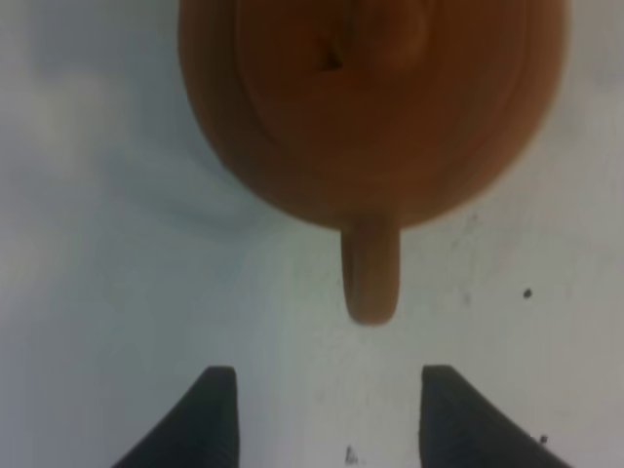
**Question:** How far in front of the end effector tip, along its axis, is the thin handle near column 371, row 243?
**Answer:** 1.0 inches.

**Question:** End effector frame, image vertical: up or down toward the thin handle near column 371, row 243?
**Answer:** Up.

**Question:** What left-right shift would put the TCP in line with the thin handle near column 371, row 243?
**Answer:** 0.4 inches right.

